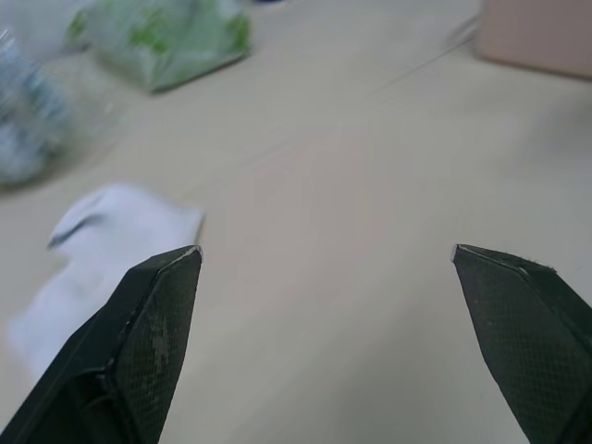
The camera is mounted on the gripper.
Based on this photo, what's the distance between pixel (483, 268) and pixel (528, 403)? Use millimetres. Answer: 29 millimeters
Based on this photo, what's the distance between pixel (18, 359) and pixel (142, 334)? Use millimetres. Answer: 200 millimeters
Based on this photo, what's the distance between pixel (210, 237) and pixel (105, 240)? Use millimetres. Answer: 72 millimeters
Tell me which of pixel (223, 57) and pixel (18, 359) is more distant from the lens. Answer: pixel (223, 57)
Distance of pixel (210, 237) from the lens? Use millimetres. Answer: 259 millimeters
